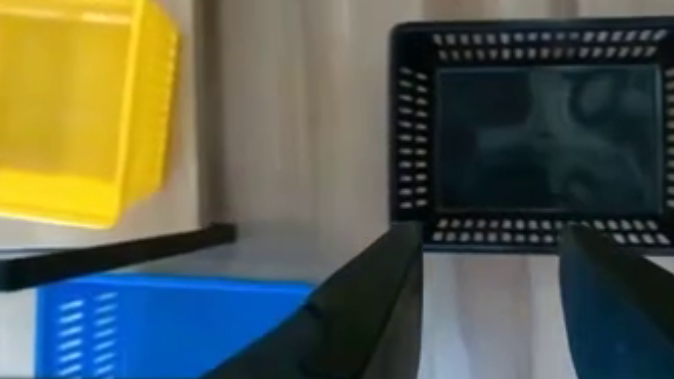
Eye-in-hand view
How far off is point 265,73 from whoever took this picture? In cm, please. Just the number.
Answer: 39.5
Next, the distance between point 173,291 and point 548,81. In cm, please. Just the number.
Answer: 25.4
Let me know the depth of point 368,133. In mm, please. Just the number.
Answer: 379
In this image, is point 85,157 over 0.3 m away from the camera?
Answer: Yes
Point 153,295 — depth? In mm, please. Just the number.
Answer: 418
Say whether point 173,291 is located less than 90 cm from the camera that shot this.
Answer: Yes
